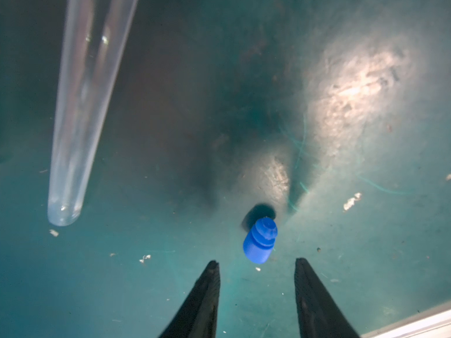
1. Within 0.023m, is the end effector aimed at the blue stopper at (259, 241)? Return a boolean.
true
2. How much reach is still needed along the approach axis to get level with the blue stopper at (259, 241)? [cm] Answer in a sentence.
Measured along the approach axis, the fingertips are short of the blue stopper at (259, 241) by 0.9cm.
